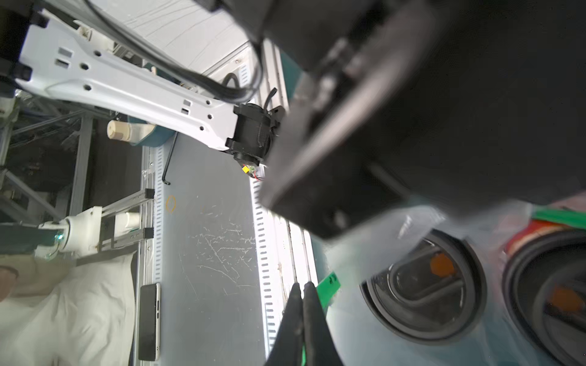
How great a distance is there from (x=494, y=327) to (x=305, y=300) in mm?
326

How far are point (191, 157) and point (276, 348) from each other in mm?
632

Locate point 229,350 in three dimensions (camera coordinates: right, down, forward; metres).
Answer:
(-0.143, 0.334, 0.430)

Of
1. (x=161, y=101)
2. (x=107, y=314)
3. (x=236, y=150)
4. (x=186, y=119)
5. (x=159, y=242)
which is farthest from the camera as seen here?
(x=107, y=314)

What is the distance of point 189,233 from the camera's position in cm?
55.2

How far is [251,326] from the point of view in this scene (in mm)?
413

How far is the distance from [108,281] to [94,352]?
0.193m

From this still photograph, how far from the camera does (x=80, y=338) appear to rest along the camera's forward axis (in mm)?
677

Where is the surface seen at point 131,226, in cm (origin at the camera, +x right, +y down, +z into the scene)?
(-54.6, 14.3, 67.5)

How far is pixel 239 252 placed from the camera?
461mm

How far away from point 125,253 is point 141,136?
1.327ft

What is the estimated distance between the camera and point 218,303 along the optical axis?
46.5cm

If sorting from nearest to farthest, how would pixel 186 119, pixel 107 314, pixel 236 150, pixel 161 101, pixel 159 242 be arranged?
pixel 161 101 < pixel 186 119 < pixel 236 150 < pixel 159 242 < pixel 107 314

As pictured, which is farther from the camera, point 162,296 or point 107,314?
point 107,314

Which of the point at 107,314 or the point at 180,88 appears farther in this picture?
the point at 107,314

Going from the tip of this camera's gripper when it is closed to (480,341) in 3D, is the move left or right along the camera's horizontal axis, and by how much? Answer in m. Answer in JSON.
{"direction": "right", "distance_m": 0.232}

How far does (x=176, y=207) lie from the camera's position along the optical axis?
0.597 meters

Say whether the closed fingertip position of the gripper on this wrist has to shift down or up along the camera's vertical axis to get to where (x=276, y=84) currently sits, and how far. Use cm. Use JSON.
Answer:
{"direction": "up", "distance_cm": 26.3}

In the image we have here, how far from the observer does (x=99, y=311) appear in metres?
0.694

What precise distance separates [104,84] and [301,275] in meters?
0.369

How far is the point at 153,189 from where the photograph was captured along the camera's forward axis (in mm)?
668

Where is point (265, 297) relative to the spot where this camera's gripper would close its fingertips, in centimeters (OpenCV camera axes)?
(-6.3, 16.8, 31.4)

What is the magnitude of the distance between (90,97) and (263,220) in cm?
31.7

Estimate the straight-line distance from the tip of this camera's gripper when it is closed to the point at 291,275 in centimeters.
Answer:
31.7

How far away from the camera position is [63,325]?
0.693 m

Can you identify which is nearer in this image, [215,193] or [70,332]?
[215,193]

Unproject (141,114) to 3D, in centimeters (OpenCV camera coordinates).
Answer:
(-18.0, -7.0, 23.7)
